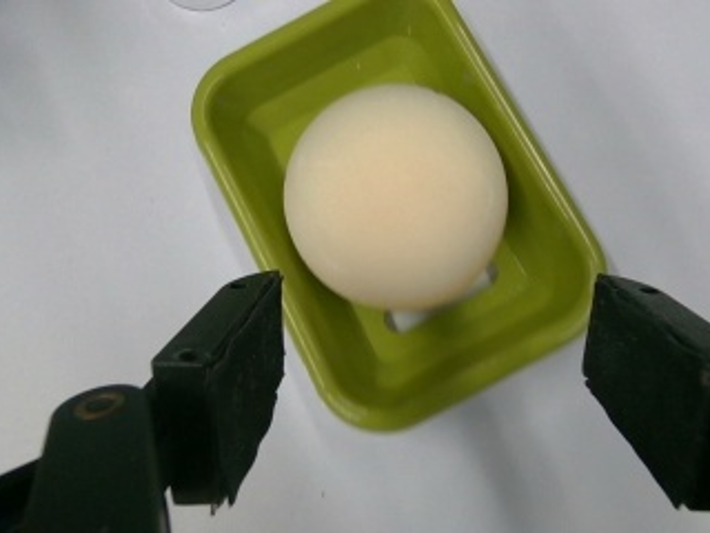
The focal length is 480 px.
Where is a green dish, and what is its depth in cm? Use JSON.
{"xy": [389, 376], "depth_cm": 15.6}
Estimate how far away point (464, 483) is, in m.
0.167
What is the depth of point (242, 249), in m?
0.185
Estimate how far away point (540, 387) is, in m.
0.168
